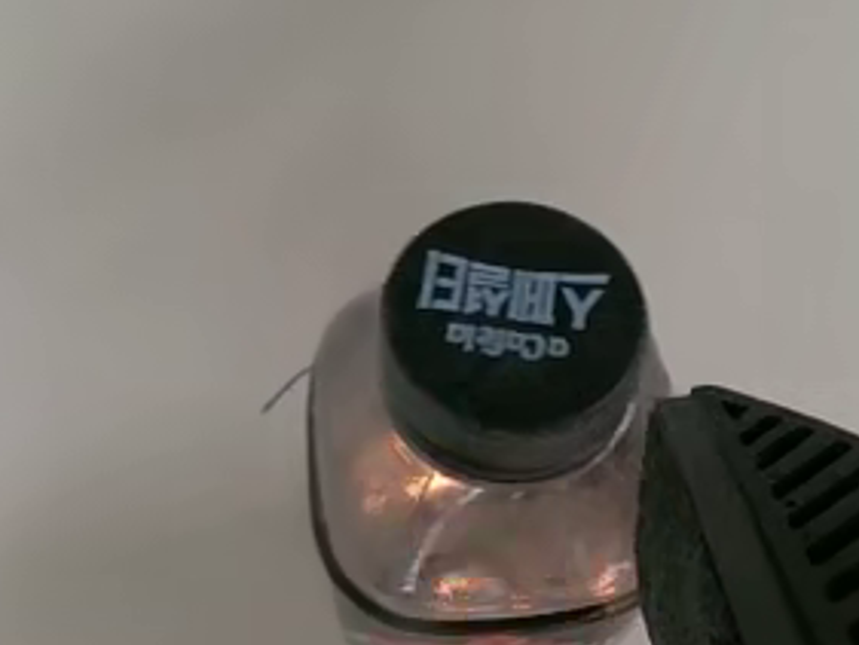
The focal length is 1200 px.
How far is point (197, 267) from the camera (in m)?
0.369
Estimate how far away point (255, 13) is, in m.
0.416
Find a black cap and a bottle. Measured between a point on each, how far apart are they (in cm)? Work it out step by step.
Black cap: pixel (515, 316), depth: about 17.1 cm
Bottle: pixel (481, 392), depth: about 16.6 cm
Difference across the image: about 1.2 cm
Depth difference = 17.1 - 16.6 = 0.5 cm
Total distance = sqrt(difference across the image^2 + depth difference^2) = sqrt(1.2^2 + 0.5^2) = 1.3 cm
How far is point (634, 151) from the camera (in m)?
0.384
